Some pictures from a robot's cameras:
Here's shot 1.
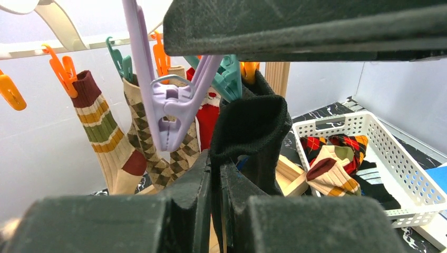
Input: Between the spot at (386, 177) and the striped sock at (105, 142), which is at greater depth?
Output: spot at (386, 177)
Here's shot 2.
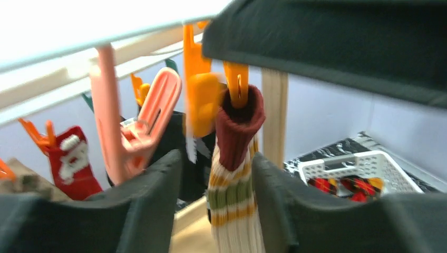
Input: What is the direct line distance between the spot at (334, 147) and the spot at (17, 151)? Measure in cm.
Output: 85.1
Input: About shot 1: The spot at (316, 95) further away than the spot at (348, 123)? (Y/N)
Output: Y
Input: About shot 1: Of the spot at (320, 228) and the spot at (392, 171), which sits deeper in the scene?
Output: spot at (392, 171)
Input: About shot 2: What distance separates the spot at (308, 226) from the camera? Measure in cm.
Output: 6.2
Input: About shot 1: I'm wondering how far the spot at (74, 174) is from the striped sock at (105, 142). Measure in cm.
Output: 28.6
